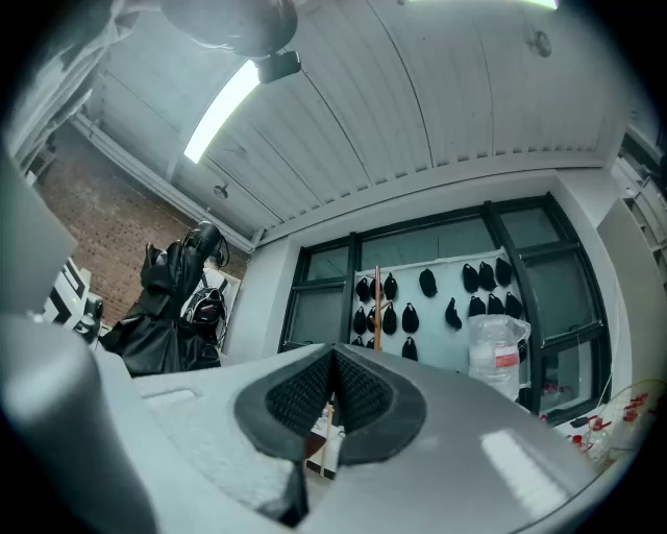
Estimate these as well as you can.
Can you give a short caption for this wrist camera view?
Gripper facing a window and hanging black items
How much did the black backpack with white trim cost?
I can't tell its price from the photo.
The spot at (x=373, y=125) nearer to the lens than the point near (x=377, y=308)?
no
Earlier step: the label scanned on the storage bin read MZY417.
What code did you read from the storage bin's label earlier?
MZY417
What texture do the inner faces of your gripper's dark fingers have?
A fine, bumpy grid texture
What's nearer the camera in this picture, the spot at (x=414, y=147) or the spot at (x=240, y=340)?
the spot at (x=414, y=147)
